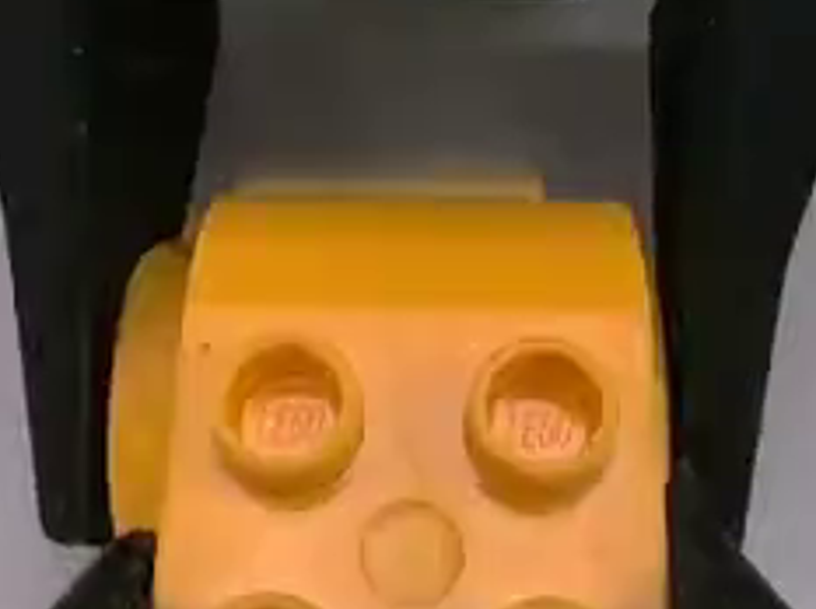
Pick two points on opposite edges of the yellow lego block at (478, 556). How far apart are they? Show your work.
Physical span ≈ 3.1 cm
Opposite edges: (159, 559), (667, 555)
Span in pixels = √((667 − 159)² + (559 − 555)²) = 508 px
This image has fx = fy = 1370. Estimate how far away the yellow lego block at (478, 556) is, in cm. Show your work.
Distance = focal length × physical span ÷ span in pixels = 1370 × 3.1 ÷ 508 = 8.4 cm
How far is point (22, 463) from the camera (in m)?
0.165
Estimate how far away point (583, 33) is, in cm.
20.4
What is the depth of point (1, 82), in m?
0.133
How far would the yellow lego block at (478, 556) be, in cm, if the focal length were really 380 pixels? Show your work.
Distance = focal length × physical span ÷ span in pixels = 380 × 3.1 ÷ 508 = 2.3 cm
